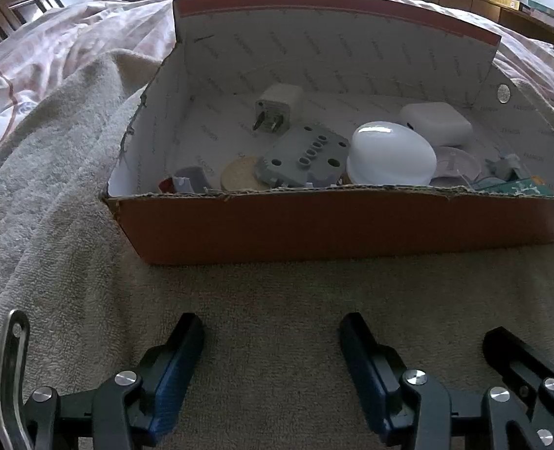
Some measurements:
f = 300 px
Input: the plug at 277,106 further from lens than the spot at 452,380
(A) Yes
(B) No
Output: (A) Yes
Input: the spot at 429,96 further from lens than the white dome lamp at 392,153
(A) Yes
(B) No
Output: (A) Yes
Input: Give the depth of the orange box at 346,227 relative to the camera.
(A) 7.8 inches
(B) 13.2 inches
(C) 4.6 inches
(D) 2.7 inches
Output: (C) 4.6 inches
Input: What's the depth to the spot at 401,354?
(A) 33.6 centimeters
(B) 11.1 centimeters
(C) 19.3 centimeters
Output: (B) 11.1 centimeters
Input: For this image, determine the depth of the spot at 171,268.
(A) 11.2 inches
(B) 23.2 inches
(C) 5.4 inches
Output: (C) 5.4 inches
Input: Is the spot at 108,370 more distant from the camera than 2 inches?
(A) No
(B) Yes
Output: (B) Yes
